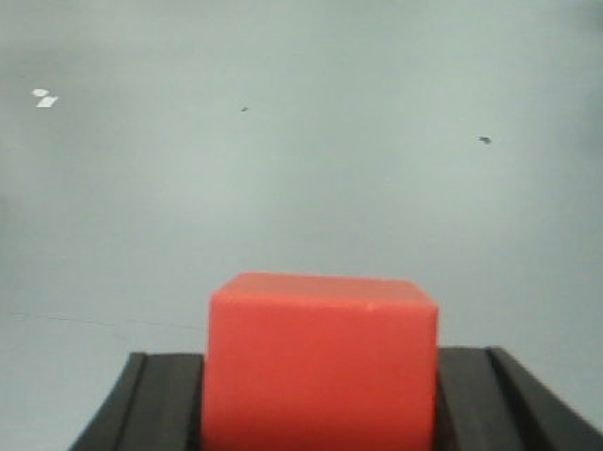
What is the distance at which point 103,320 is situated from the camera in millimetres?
1488

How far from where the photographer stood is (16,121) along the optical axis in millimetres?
2233

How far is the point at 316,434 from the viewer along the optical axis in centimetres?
10.3

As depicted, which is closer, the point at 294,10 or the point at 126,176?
the point at 126,176

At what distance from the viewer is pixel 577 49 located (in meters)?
2.110

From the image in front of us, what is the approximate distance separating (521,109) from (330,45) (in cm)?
74.8

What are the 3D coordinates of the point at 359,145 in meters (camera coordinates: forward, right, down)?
(1.874, 0.160, -0.219)

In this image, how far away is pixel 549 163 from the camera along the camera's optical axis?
1.703m

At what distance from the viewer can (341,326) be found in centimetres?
10.1

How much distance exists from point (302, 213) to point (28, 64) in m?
1.454

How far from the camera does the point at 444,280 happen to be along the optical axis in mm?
1451

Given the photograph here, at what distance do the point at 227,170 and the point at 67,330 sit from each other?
2.001 feet

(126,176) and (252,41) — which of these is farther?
(252,41)

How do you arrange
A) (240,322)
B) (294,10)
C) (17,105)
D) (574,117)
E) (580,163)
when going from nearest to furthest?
(240,322), (580,163), (574,117), (17,105), (294,10)

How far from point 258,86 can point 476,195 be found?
0.871 meters

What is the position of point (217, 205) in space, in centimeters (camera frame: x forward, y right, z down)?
(174.5, -21.2, -5.1)

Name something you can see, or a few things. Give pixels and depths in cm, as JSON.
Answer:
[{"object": "red block", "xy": [318, 408], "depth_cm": 10.2}]

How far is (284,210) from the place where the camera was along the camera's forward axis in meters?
1.696
